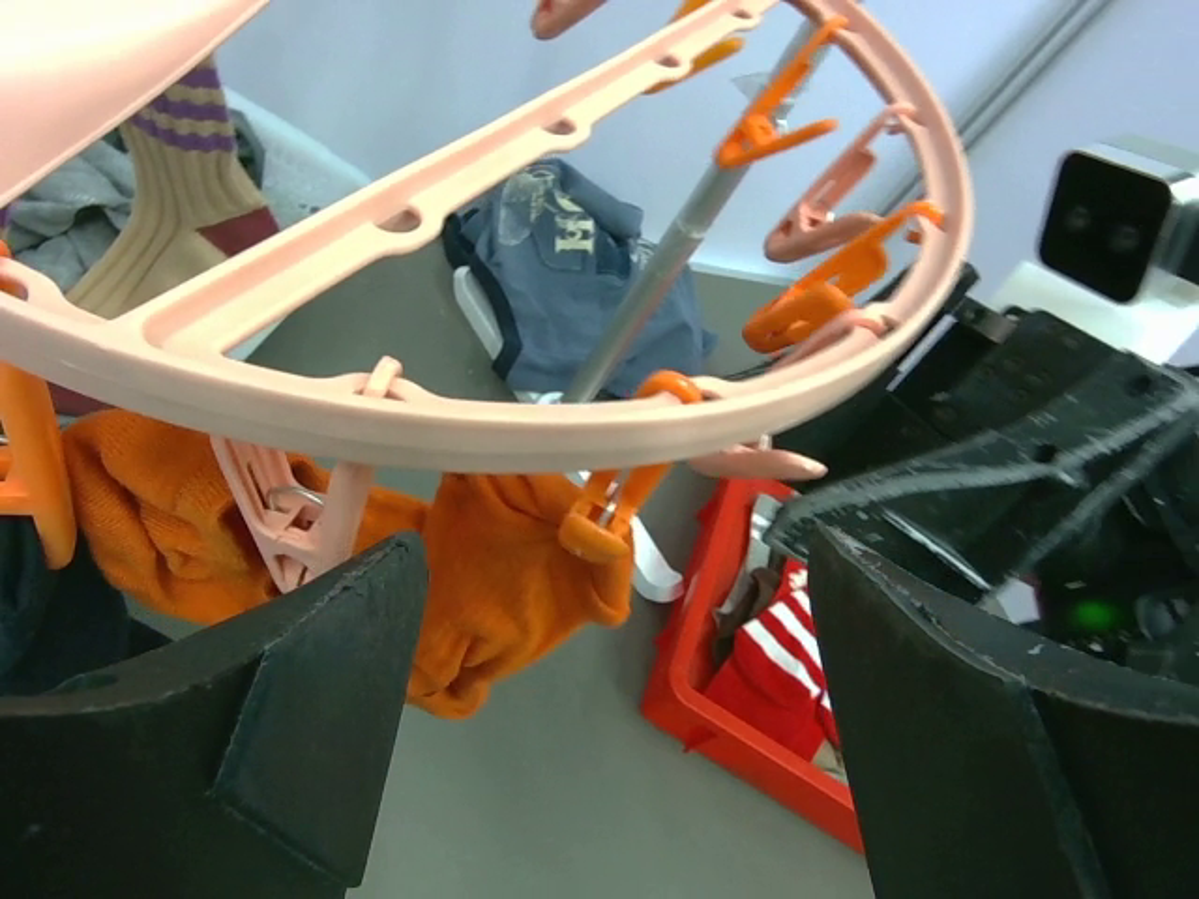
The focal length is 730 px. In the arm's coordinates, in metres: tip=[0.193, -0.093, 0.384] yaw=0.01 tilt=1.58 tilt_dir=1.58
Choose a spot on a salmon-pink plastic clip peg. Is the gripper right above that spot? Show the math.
Salmon-pink plastic clip peg: at (293, 534)
Where the gripper would land: (313, 870)
Error right in the image: about -0.060 m
Error up in the image: about 0.016 m
Image right, in the arm's axes = (cos(yaw), sin(yaw)) = (cos(0.01), sin(0.01)) = (1.000, 0.010)
Image up, in the arm's axes = (-sin(yaw), cos(yaw)) = (-0.010, 1.000)
Move = error right * image right + error up * image up = -0.060 * (1.000, 0.010) + 0.016 * (-0.010, 1.000) = (-0.060, 0.015) m
Target = tip + move = (0.193, -0.093) + (-0.060, 0.015) = (0.133, -0.078) m
Length of the move = sqrt((-0.060)^2 + 0.015^2) = 0.062 m
Lined up (within 0.02 m)? 0.062 >= 0.02, so no
